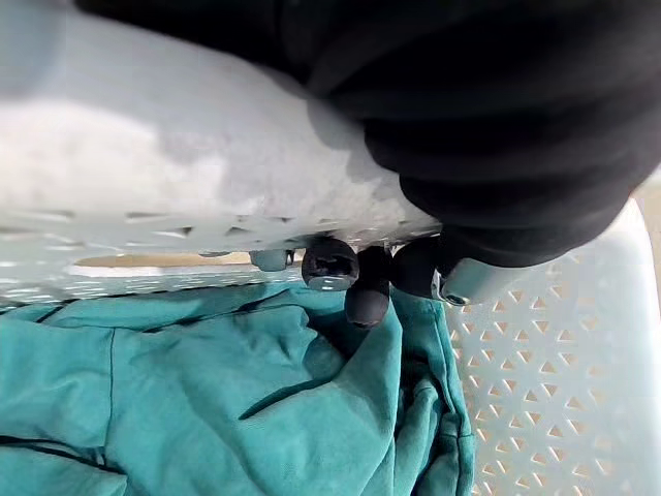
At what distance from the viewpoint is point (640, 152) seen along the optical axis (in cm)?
4.8

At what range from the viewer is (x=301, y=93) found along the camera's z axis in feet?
0.191

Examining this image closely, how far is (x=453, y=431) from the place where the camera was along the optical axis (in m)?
0.160

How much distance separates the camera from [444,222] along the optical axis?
7.7 cm

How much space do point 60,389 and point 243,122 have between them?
0.503 feet

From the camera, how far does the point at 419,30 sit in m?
0.040

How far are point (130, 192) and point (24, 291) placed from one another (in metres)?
0.090

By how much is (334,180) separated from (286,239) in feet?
0.090

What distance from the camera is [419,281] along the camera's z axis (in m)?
0.118

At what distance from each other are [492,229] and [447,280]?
3.9 centimetres

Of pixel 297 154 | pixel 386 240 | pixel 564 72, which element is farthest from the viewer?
pixel 386 240

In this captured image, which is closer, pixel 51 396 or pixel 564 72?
pixel 564 72

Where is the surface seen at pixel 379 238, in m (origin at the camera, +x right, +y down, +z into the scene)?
(0.014, -0.006, 0.108)

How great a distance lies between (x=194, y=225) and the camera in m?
0.068

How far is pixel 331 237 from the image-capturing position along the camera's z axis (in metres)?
0.096

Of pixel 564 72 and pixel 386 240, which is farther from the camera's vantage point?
pixel 386 240

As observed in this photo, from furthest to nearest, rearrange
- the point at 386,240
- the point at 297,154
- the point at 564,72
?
the point at 386,240
the point at 297,154
the point at 564,72

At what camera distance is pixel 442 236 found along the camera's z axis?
92 millimetres

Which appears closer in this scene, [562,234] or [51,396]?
[562,234]

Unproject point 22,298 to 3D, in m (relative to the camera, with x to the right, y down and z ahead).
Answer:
(-0.118, 0.016, 0.115)

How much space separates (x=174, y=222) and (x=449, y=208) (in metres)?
0.059

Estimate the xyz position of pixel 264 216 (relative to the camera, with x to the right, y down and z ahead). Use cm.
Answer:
(-1.7, -0.9, 7.0)

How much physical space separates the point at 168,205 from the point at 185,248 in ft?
0.106
